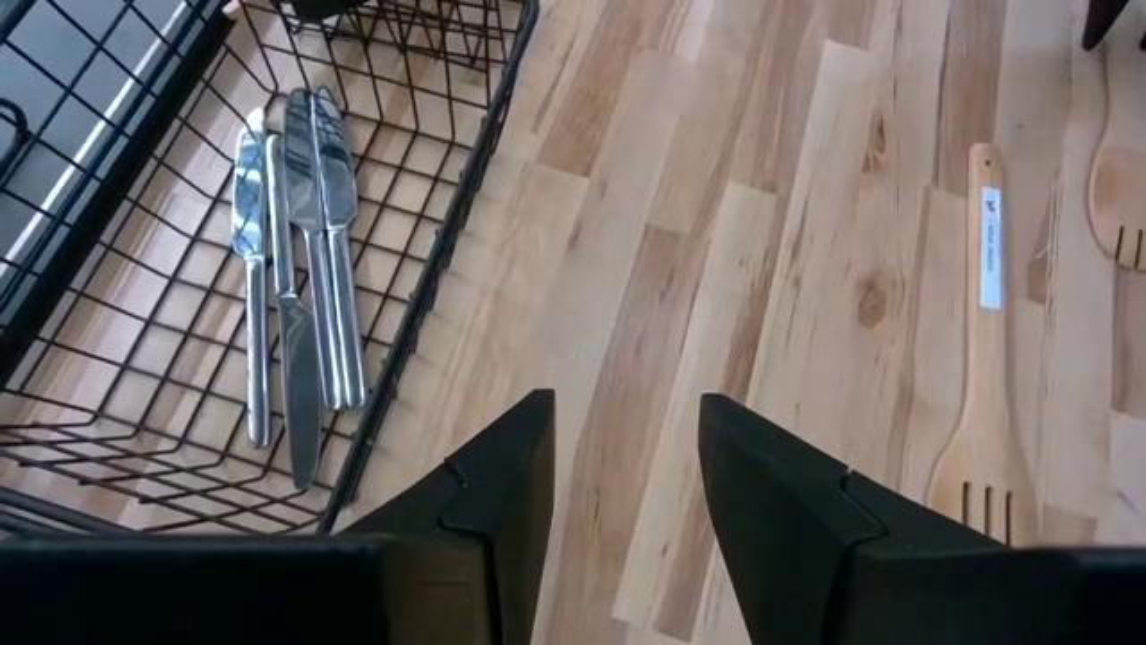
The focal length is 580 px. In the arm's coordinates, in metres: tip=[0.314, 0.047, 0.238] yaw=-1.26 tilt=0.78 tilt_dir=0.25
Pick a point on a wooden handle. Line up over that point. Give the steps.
Wooden handle: pixel (985, 171)
Going straight down, the gripper lands at: (571, 535)
Gap right in the picture ≈ 0.288 m
Gap up in the picture ≈ 0.238 m
Picture right, in the arm's axes = (cos(yaw), sin(yaw)) = (cos(-1.26), sin(-1.26)) = (0.306, -0.952)
Picture up, in the arm's axes = (-sin(yaw), cos(yaw)) = (0.952, 0.306)
Move = gap right * picture right + gap up * picture up = 0.288 * (0.306, -0.952) + 0.238 * (0.952, 0.306) = (0.315, -0.201) m
New position = tip + move = (0.314, 0.047) + (0.315, -0.201) = (0.629, -0.154) m
Distance to move = sqrt(0.315^2 + (-0.201)^2) = 0.374 m
Already lined up (within 0.02 m)? 0.374 >= 0.02, so no
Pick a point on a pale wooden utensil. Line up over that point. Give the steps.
Pale wooden utensil: pixel (980, 493)
Going straight down, the gripper lands at: (571, 535)
Gap right in the picture ≈ 0.236 m
Gap up in the picture ≈ 0.022 m
Picture right, in the arm's axes = (cos(yaw), sin(yaw)) = (cos(-1.26), sin(-1.26)) = (0.306, -0.952)
Picture up, in the arm's axes = (-sin(yaw), cos(yaw)) = (0.952, 0.306)
Move = gap right * picture right + gap up * picture up = 0.236 * (0.306, -0.952) + 0.022 * (0.952, 0.306) = (0.093, -0.218) m
New position = tip + move = (0.314, 0.047) + (0.093, -0.218) = (0.407, -0.171) m
Distance to move = sqrt(0.093^2 + (-0.218)^2) = 0.237 m
Already lined up (within 0.02 m)? 0.237 >= 0.02, so no
